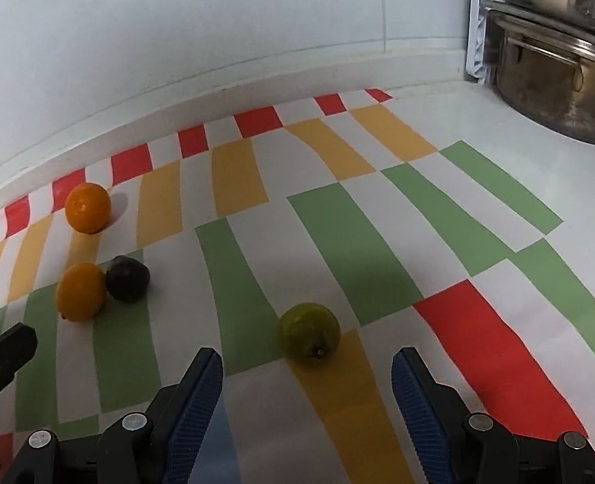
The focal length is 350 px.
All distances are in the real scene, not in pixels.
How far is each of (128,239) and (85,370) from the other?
10.6cm

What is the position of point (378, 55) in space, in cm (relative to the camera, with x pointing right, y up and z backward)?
(9.2, 22.0, -35.7)

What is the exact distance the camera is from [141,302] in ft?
0.623

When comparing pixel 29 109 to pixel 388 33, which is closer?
pixel 29 109

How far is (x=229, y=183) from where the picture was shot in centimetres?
26.6

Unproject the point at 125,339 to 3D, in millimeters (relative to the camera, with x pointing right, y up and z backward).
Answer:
(-97, -53, -171)

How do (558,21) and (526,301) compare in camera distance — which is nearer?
(526,301)

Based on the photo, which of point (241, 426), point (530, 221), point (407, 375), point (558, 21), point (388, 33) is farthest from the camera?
point (388, 33)

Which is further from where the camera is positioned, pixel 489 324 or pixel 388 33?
pixel 388 33

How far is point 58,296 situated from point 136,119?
0.204 m

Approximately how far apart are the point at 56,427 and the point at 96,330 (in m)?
0.065

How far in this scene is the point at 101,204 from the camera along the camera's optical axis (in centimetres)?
23.7

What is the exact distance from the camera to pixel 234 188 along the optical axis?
26.0 cm

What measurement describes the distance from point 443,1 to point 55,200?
50.8cm

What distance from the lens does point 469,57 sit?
1.210 ft

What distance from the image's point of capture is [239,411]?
0.138 m

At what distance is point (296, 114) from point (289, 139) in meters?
0.046

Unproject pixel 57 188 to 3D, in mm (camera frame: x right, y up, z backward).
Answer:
(-251, 59, -296)

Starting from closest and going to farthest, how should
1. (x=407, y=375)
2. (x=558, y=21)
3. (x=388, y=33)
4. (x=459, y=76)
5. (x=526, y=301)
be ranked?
(x=407, y=375)
(x=526, y=301)
(x=558, y=21)
(x=388, y=33)
(x=459, y=76)

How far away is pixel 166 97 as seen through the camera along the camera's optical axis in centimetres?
31.3

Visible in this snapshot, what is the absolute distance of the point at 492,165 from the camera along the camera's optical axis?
0.771 feet

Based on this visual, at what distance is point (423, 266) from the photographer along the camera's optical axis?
0.185 m

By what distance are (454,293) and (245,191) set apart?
163 millimetres
